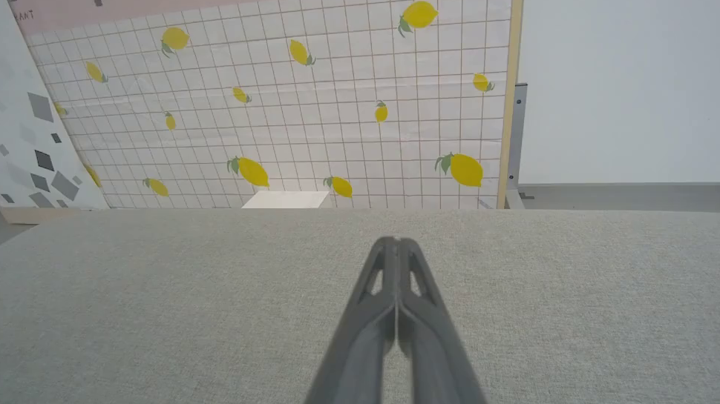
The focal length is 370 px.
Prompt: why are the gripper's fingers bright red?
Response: they're not red, they're grey

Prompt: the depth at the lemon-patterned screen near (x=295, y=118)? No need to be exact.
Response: About 37 in.

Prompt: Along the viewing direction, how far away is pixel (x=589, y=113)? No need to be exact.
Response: About 37 in.

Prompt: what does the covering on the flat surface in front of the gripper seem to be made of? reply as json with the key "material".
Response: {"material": "fabric"}

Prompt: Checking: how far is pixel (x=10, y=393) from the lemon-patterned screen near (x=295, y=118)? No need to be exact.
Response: About 31 in.

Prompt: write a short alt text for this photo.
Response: a robot gripper points out over an empty grey surface with a lemon-print backdrop behind it.

